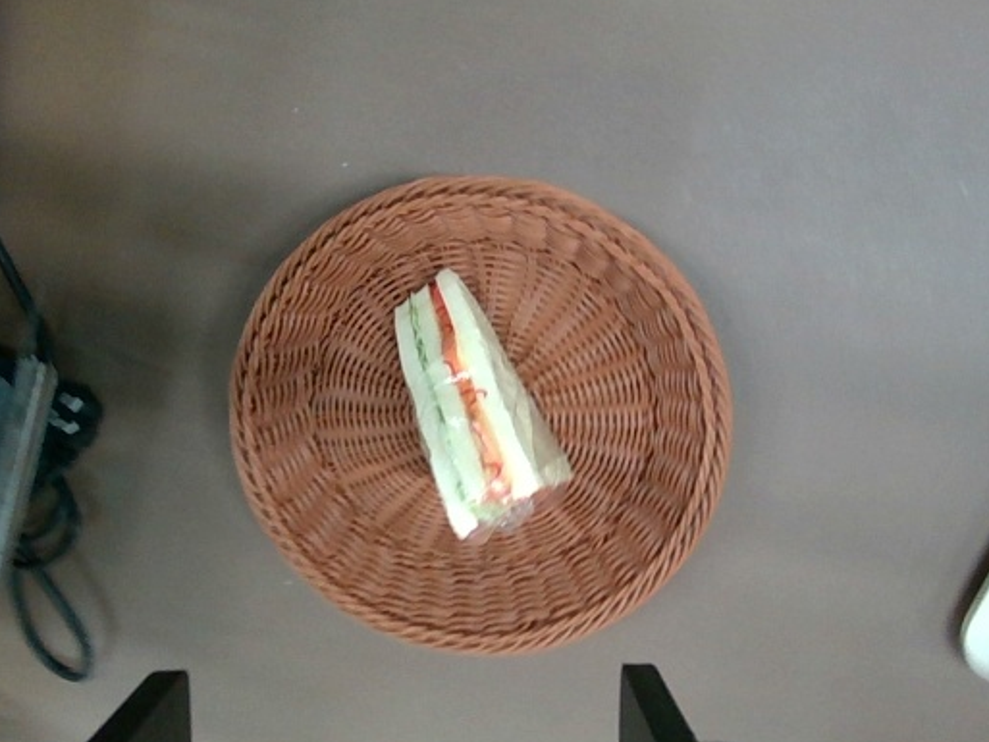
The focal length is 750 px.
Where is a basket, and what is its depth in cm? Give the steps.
Pixel: (604, 330)
Opposite edges: (232, 415), (729, 415)
Apparent size = 729 - 232 = 497 px
Actual size ≈ 28.9 cm
Depth = focal length × actual size / apparent size = 750 × 28.9 / 497 = 43.6 cm
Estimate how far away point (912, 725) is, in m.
0.537
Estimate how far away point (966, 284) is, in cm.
45.6
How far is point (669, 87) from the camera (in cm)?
43.4
